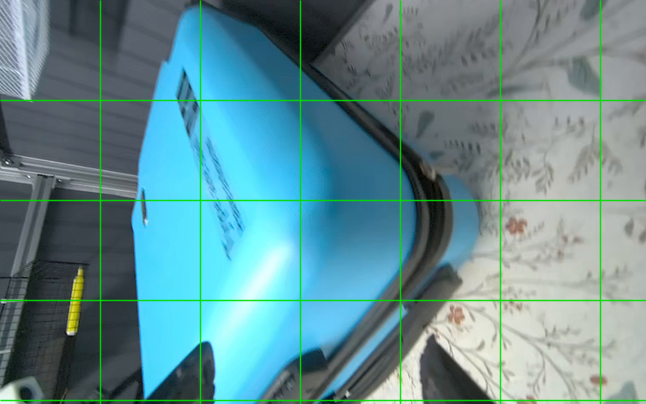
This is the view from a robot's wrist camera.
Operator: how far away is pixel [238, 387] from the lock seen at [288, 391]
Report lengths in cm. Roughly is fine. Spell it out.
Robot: three centimetres
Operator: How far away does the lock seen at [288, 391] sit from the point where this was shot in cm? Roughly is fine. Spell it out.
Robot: eighteen centimetres
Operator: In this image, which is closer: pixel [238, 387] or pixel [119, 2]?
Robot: pixel [238, 387]
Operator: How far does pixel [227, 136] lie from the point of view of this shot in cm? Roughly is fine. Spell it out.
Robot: eighteen centimetres
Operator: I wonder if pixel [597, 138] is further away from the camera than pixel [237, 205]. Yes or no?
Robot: yes
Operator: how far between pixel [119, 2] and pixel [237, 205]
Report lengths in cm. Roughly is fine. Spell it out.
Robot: forty-three centimetres
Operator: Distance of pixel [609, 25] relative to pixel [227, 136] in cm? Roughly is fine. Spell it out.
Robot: twenty-eight centimetres
